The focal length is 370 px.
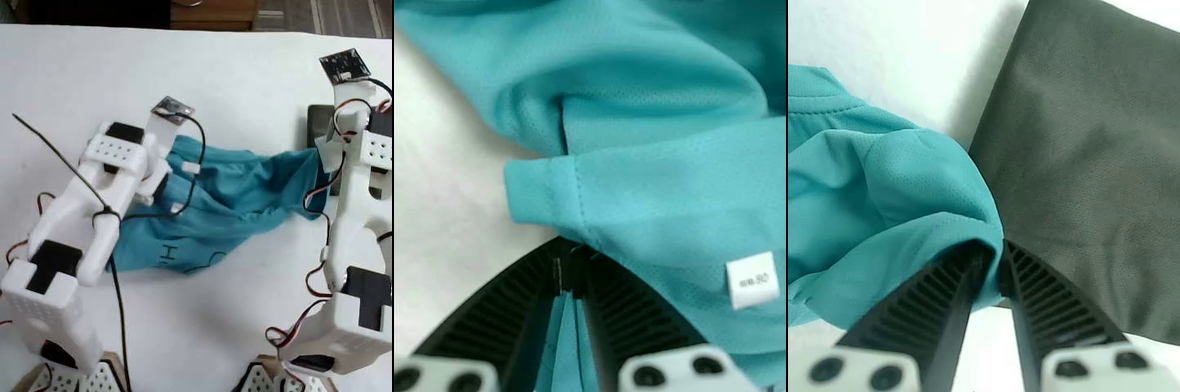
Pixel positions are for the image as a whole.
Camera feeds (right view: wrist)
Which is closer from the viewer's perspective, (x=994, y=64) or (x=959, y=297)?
(x=959, y=297)

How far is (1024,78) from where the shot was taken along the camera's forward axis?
168 mm

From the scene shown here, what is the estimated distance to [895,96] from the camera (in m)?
0.196

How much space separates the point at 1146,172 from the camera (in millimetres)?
172

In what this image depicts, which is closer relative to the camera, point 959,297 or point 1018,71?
point 959,297

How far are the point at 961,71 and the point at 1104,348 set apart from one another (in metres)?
0.160

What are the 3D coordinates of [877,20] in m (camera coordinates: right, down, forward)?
(-0.053, -0.088, 0.192)

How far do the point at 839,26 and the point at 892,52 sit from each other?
0.093 ft

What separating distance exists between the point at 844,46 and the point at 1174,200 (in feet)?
0.593

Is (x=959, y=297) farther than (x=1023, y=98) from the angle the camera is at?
No

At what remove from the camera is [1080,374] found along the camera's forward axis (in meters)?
0.071

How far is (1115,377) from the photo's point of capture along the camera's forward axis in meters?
0.068

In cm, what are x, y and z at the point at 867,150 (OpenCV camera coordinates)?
(-4.8, -1.9, 15.7)

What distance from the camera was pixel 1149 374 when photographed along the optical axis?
6.8 centimetres

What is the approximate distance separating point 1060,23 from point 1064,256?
0.109 meters

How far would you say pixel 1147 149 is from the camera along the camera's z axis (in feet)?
0.566

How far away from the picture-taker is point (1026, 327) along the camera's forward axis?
0.289 ft
